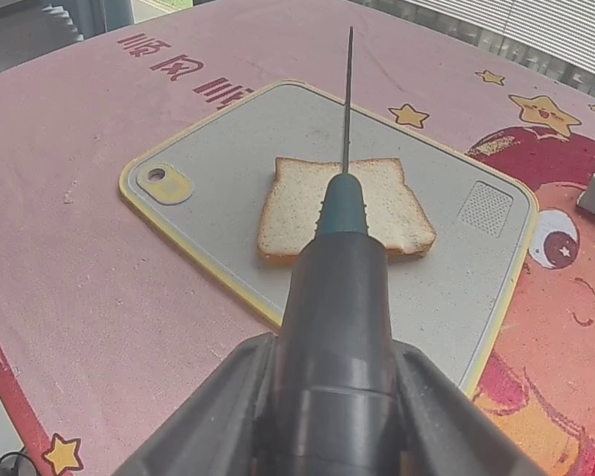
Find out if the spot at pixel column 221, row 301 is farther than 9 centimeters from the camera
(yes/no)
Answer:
Yes
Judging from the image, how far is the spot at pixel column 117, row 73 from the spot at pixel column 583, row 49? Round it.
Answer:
92 centimeters
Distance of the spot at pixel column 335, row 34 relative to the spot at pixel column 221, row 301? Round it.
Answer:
38 centimeters
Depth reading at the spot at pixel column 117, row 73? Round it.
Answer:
36 centimeters
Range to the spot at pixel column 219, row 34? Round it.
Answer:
42 centimeters
